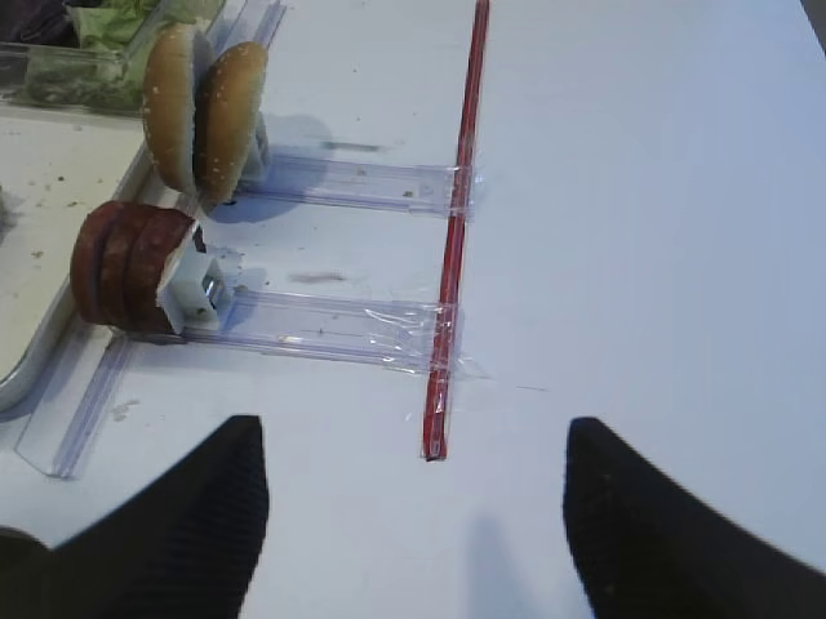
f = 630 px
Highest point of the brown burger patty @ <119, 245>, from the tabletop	61 mm
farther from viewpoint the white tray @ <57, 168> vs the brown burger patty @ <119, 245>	The white tray
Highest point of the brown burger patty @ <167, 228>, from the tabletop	58 mm
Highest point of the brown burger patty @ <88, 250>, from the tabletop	64 mm
